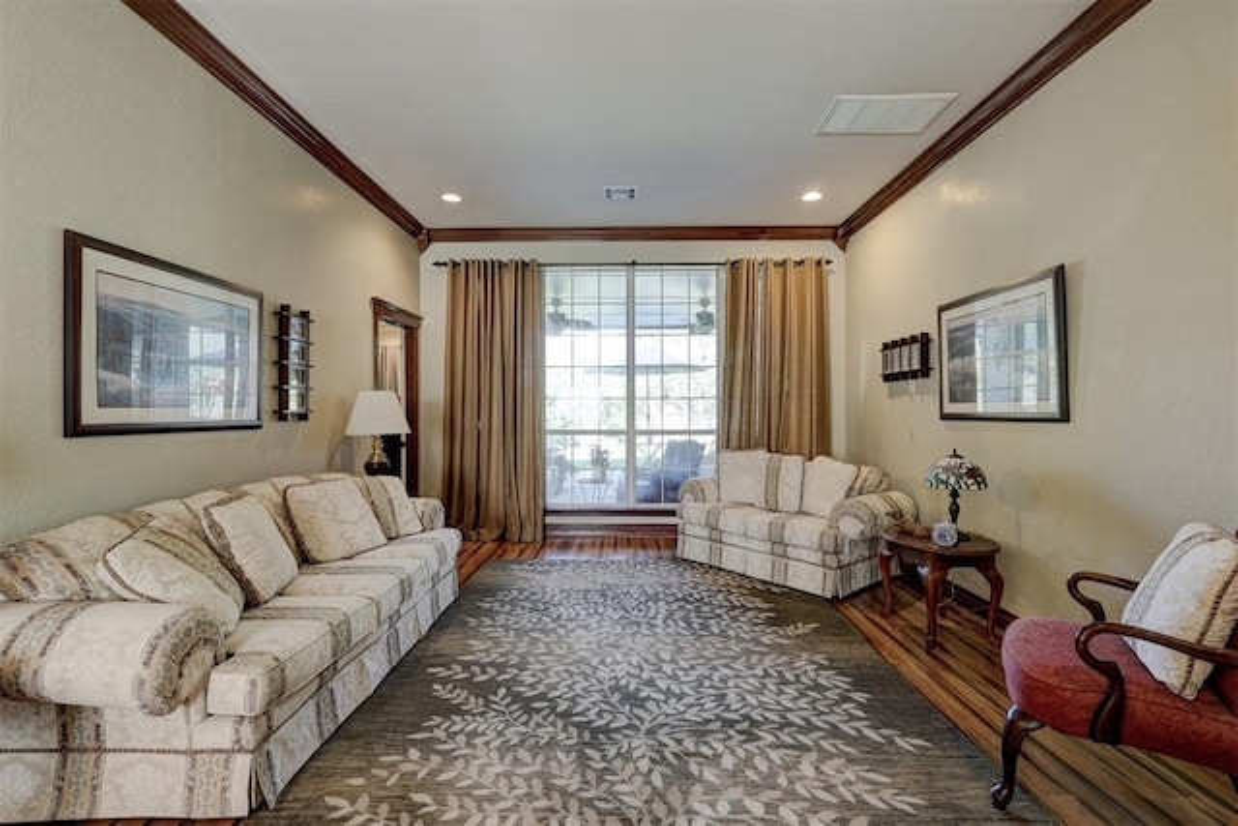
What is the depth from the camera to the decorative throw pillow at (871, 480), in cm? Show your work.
Opposite edges: (851, 485), (889, 485)
Actual size parallel to the image plane ≈ 28.3 cm
Apparent size = 889 - 851 = 38 px
Focal length ≈ 560 px
Distance from the camera = focal length × actual size / apparent size = 560 × 28.3 / 38 = 417.1 cm
